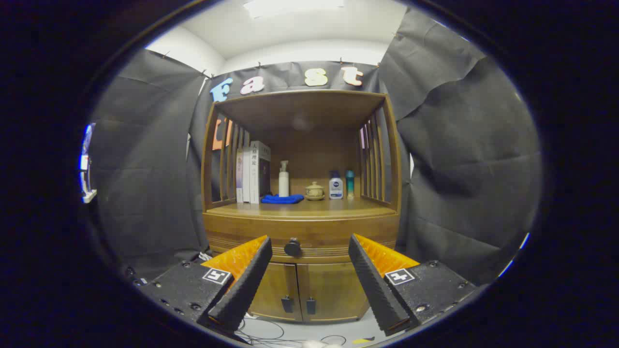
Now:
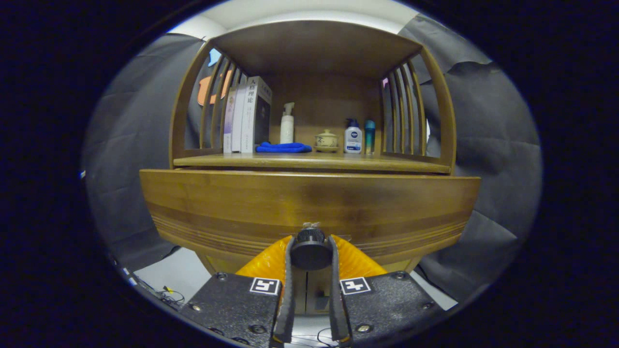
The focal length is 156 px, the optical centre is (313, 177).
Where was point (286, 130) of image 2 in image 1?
[282, 184]
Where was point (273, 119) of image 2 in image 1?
[272, 173]
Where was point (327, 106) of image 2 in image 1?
[314, 160]
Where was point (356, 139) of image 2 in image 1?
[338, 188]
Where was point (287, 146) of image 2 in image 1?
[284, 199]
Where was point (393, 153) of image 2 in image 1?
[367, 198]
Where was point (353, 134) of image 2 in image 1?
[335, 184]
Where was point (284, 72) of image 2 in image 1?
[278, 130]
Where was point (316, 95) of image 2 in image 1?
[306, 151]
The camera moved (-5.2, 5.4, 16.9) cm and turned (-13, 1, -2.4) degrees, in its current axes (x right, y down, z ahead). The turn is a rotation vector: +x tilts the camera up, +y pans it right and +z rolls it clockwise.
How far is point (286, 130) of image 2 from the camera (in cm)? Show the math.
In image 1: (282, 184)
Lens distortion: too large to triangulate
Depth by eye ≈ 50.1 cm
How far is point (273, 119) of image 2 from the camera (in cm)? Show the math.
In image 1: (272, 173)
Lens distortion: too large to triangulate
Depth by eye ≈ 53.5 cm
